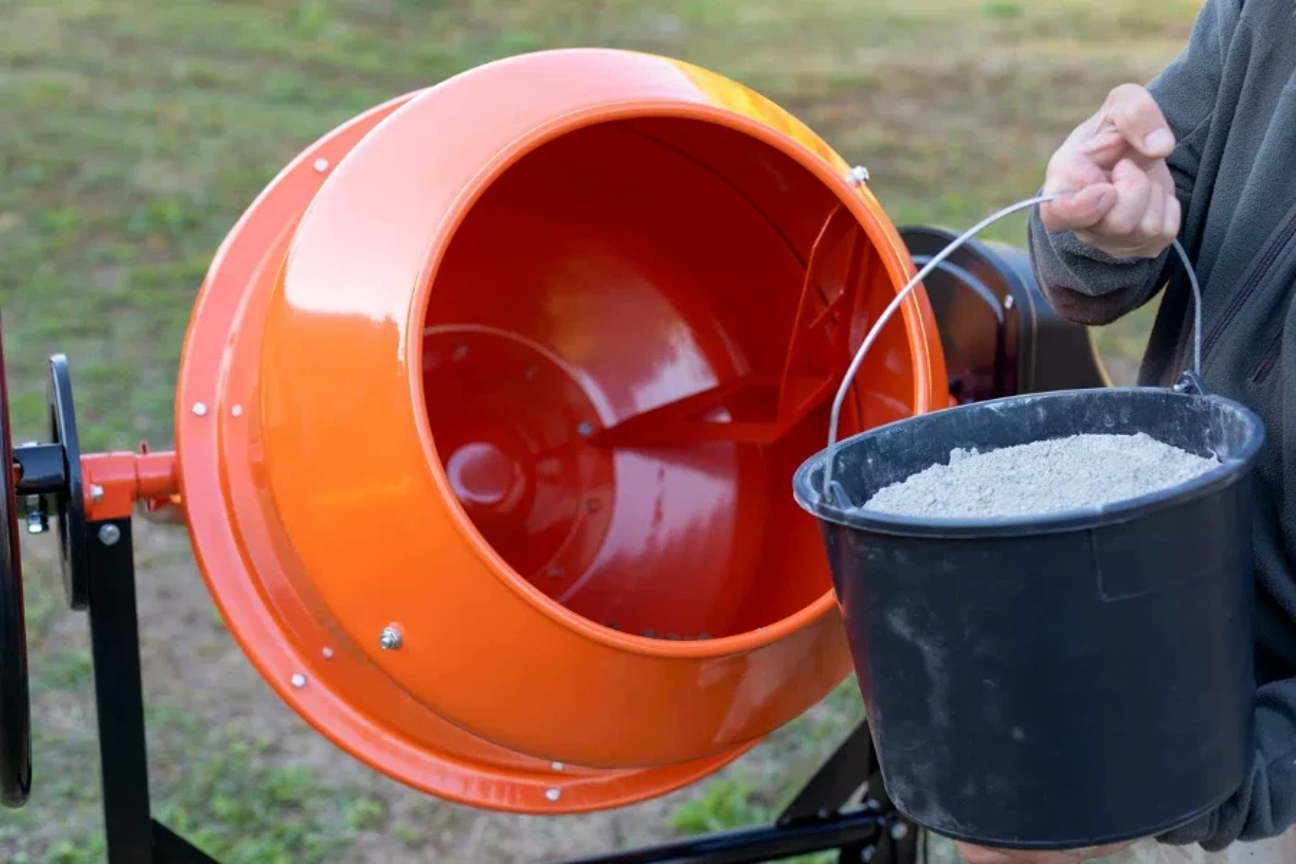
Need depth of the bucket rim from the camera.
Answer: Approx. 1.17m
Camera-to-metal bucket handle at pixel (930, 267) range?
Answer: Approx. 1.30m
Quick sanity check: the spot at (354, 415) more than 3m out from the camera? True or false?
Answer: False
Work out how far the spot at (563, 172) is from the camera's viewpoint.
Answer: Approx. 1.90m
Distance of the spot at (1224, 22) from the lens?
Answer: Approx. 1.46m
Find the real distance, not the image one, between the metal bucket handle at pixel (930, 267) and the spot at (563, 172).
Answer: Approx. 0.66m
